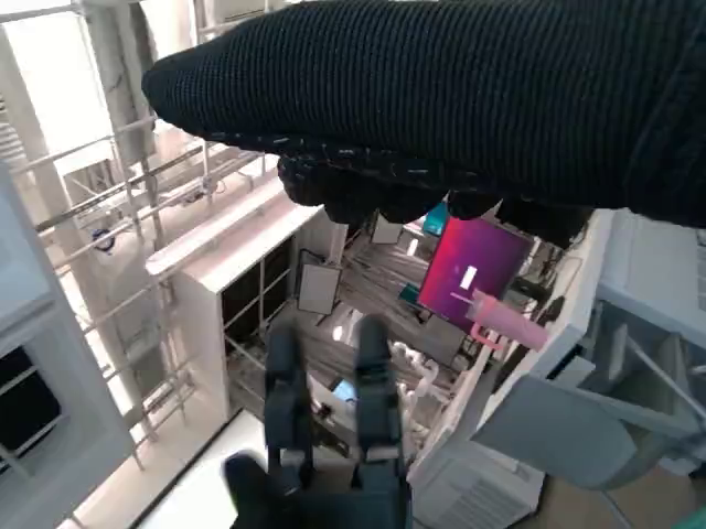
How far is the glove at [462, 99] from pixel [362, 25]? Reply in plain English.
Straight line: 0.019 meters.
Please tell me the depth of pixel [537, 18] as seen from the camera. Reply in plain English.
0.057 meters, roughly.
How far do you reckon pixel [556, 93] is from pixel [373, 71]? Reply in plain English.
Straight line: 0.025 meters.
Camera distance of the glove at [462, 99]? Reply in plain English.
The depth is 0.062 meters.
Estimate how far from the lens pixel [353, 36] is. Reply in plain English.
Pixel [353, 36] sits about 0.066 meters away.
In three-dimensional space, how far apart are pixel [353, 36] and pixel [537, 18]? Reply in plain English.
Roughly 0.025 meters.
